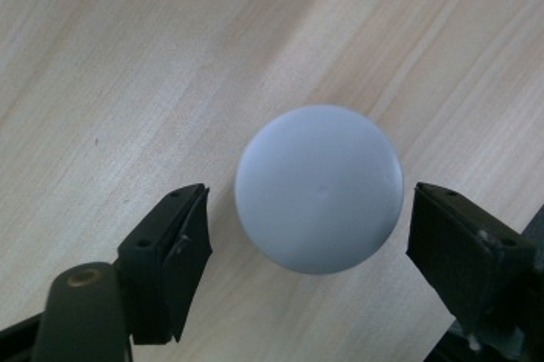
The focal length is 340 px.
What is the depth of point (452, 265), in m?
0.080
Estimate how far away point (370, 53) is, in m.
0.132
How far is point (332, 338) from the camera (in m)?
0.144
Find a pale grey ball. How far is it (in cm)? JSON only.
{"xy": [319, 188], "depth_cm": 8.2}
